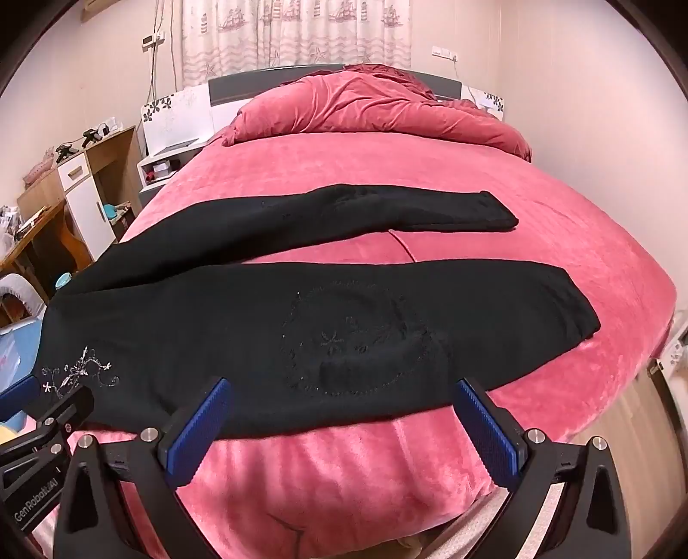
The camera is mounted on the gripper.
**Question:** How far does point (434,158) lie from the point of view of this shot?
**Answer:** 72.9 centimetres

**Question:** how far away is point (284,149) from point (236,202)
**Answer:** 57.4 centimetres

**Question:** Could you estimate how far point (338,340) is from the camera?
**Answer:** 25.0 centimetres

**Question:** what is distance of point (236,202) to the camera
**Answer:** 32.6 centimetres

**Question:** In terms of distance to the camera, which is greater: point (228,426) or point (400,327)?
**Answer:** point (400,327)

